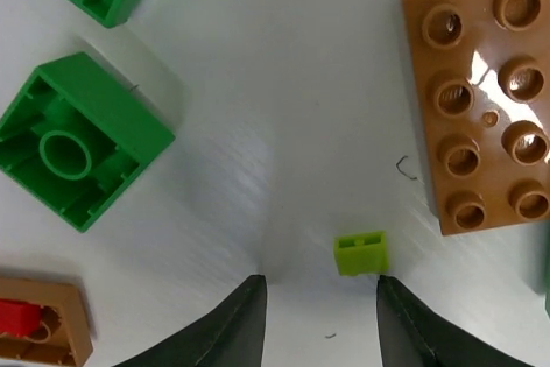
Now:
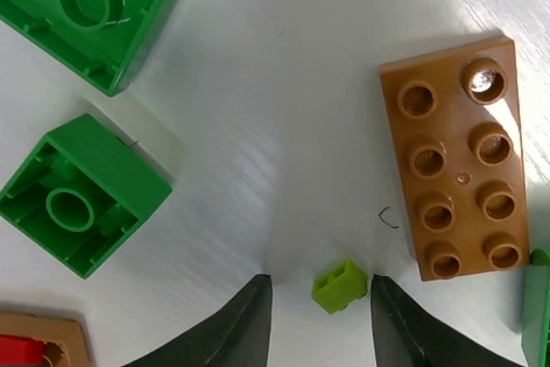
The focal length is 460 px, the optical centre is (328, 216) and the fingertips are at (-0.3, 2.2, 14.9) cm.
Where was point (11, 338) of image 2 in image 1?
[5, 302]
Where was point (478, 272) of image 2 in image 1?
[504, 224]
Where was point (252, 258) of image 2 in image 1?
[259, 218]
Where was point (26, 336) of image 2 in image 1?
[21, 299]
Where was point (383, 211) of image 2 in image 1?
[401, 161]
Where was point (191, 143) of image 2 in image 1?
[195, 87]
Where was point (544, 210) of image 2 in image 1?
out of view
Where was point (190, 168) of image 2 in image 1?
[194, 113]
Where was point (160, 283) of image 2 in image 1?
[162, 243]
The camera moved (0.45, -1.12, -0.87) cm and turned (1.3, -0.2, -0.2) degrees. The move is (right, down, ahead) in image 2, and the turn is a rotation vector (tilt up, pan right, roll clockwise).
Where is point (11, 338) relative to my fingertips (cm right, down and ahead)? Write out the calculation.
In image 1: (5, 302)
Lens distortion: small
Corrected for the turn = (5, 302) rotated by (-1.3, 0.2, 0.2) degrees = (6, 311)
Shift in y = 311 - 338 = -27 px
Pixels from centre = 311 - 216 = 95 px
Depth = (focal length · move down - pixels from centre · move ahead) / shift = (460 · (-1.12) - 95 · (-0.87)) / (-27) = (-515.2 - (-82.65)) / (-27) = -432.55 / (-27) = 16.0 cm
Right of the camera ≈ -11.2 cm
Down from the camera ≈ 4.3 cm
Offset = (right, down, depth) - fingertips = (-11.2, 4.3, 16.0) - (-0.3, 2.2, 14.9) = (-10.9, 2.1, 1.1) cm
Between the fingers? no
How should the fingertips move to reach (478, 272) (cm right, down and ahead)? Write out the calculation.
In image 1: (504, 224)
Lens distortion: small
Corrected for the turn = (504, 224) rotated by (-1.3, 0.2, 0.2) degrees = (506, 235)
Shift in y = 235 - 272 = -37 px
Pixels from centre = 235 - 216 = 19 px
Depth = (focal length · move down - pixels from centre · move ahead) / shift = (460 · (-1.12) - 19 · (-0.87)) / (-37) = (-515.2 - (-16.53)) / (-37) = -498.67 / (-37) = 13.5 cm
Right of the camera = (x - centre x) · depth / focal length = (478 - 328) · 13.5 / 460 = 4.4 cm
Down from the camera = (y - centre y) · depth / focal length = (272 - 216) · 13.5 / 460 = 1.6 cm
Offset = (right, down, depth) - fingertips = (4.4, 1.6, 13.5) - (-0.3, 2.2, 14.9) = (4.7, -0.6, -1.4) cm
Between the fingers? maybe
